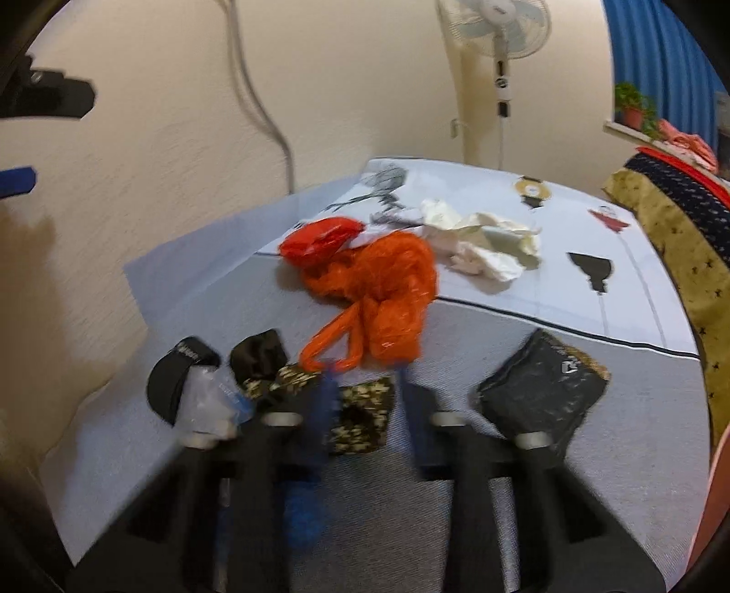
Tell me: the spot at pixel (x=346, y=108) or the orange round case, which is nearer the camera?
Orange round case not visible
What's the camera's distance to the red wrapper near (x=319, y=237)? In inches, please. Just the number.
8.4
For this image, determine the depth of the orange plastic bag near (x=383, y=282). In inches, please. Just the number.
7.0
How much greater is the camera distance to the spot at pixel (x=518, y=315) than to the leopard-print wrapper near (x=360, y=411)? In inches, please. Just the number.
3.2
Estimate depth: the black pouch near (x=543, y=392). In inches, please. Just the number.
5.3
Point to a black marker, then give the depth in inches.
No black marker visible
